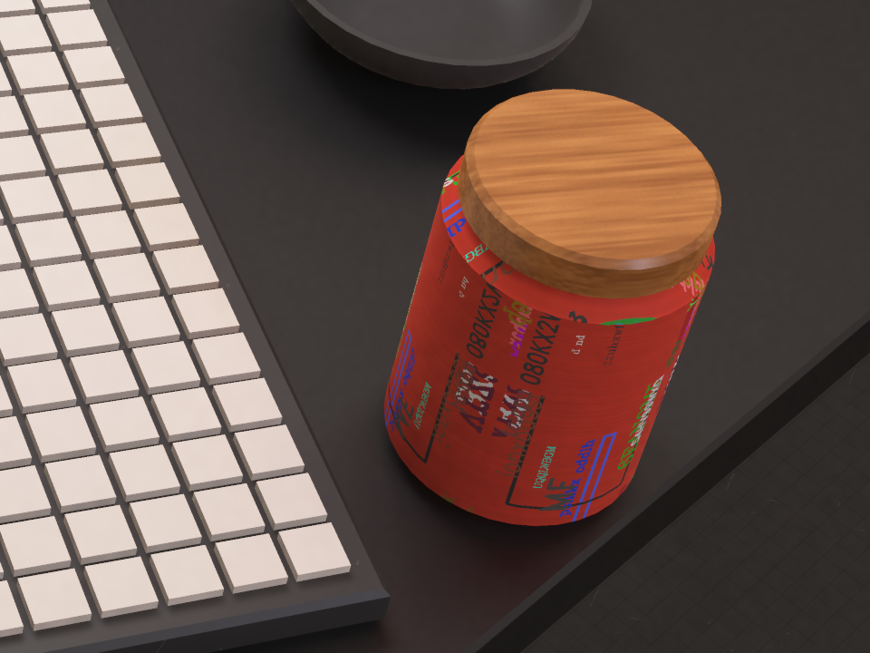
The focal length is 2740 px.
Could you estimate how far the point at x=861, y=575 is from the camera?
2.105 m, roughly.
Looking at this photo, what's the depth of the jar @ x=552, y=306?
Maybe 0.748 m.
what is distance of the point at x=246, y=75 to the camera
0.934 m, roughly.
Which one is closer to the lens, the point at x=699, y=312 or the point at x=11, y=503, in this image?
The point at x=11, y=503.
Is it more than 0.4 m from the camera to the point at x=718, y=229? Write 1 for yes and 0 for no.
1
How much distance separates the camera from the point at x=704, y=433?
That's 0.858 m.
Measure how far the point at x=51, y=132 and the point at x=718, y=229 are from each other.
Close to 0.227 m.
